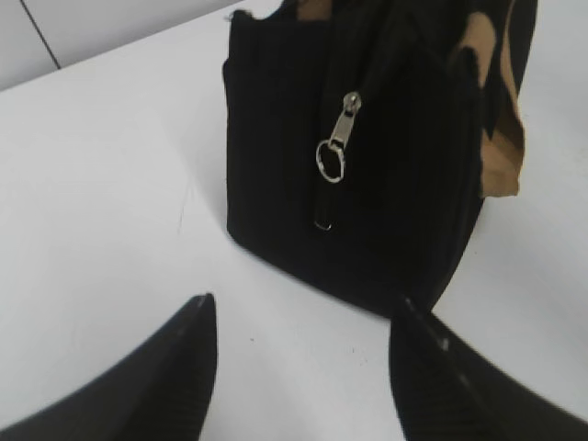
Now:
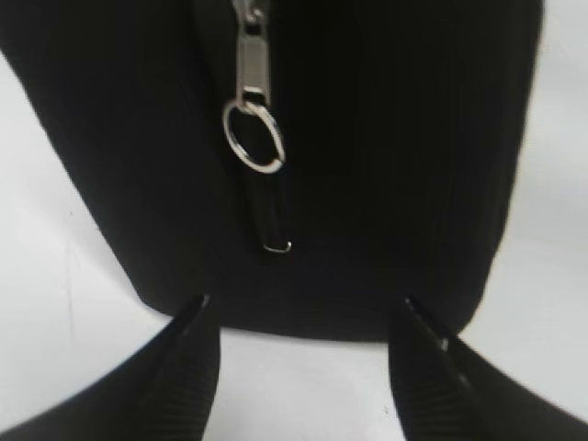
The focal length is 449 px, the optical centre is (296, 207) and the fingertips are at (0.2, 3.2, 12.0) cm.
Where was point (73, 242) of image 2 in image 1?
[193, 178]
